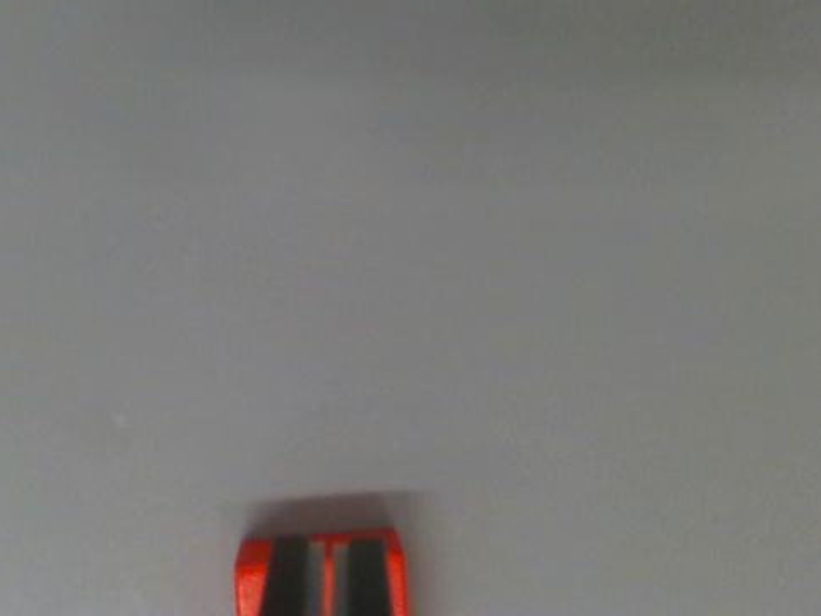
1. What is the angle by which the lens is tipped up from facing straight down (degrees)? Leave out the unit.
8
